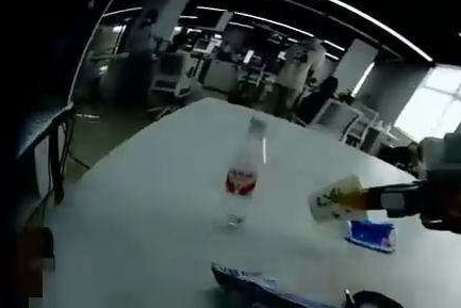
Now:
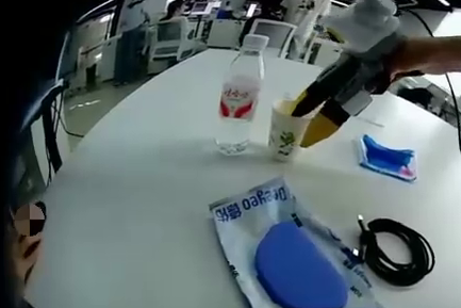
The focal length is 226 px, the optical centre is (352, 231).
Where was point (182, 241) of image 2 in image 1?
[194, 305]
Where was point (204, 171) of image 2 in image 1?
[209, 239]
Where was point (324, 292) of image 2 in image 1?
out of view
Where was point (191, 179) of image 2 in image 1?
[197, 246]
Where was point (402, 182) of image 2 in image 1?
[383, 254]
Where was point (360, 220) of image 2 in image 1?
[347, 293]
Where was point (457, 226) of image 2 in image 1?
[432, 291]
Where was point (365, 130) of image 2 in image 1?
hidden
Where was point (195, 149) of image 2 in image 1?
[199, 215]
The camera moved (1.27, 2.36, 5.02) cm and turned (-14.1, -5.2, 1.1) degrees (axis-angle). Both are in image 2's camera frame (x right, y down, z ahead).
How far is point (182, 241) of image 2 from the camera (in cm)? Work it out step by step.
In image 1: (194, 305)
Lens distortion: too large to triangulate
Depth by eye ~ 18.3 cm
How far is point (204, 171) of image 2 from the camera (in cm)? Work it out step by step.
In image 1: (209, 239)
Lens distortion: too large to triangulate
Depth by eye ~ 24.8 cm
